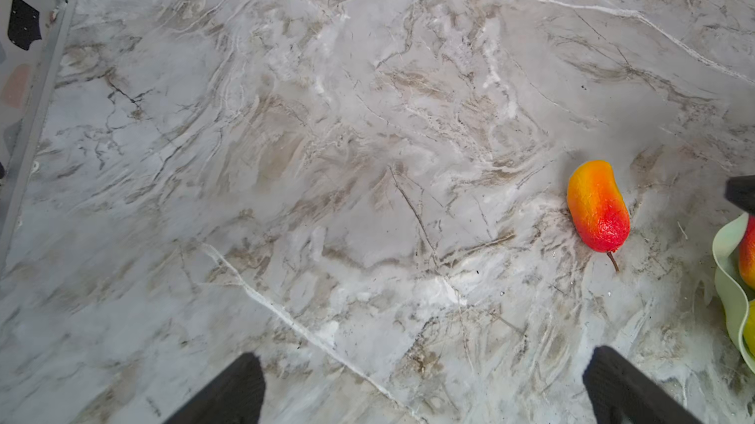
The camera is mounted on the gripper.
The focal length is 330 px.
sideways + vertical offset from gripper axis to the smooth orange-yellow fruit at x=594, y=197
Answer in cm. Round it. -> You'd move 16 centimetres to the right and 6 centimetres down.
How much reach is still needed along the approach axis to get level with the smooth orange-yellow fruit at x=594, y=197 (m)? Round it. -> Something like 0.20 metres.
